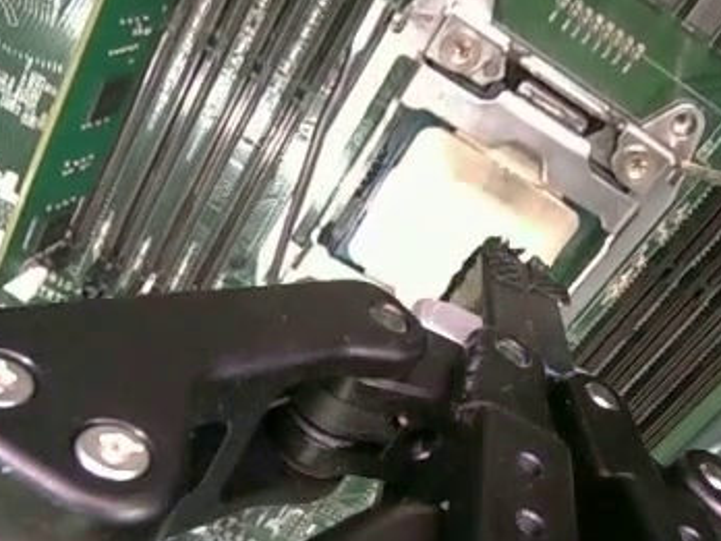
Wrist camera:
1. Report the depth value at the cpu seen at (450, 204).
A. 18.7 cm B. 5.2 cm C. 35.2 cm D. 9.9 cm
A. 18.7 cm
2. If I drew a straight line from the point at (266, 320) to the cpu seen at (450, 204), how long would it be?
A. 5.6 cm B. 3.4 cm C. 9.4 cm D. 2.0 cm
C. 9.4 cm
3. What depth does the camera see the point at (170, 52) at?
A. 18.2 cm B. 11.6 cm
A. 18.2 cm
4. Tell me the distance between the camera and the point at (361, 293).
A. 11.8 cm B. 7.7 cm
A. 11.8 cm
